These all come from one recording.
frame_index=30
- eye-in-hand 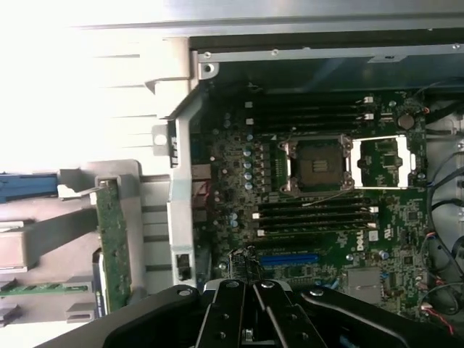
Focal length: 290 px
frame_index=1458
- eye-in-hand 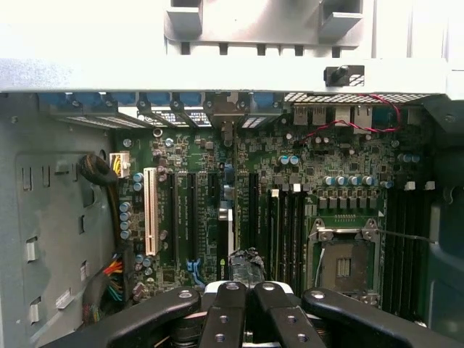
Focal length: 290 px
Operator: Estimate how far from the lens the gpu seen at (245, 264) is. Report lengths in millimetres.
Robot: Its depth is about 158mm.
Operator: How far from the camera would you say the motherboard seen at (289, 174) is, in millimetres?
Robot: I'd say 289mm.
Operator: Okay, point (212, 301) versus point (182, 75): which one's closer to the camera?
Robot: Point (212, 301) is nearer.
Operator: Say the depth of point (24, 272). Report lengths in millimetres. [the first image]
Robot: 367mm from the camera.
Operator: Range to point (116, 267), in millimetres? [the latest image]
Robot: 262mm, roughly.
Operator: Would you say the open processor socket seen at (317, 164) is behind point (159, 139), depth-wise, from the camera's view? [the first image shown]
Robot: yep
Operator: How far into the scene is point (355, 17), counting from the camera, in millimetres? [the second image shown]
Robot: Looks like 257mm.
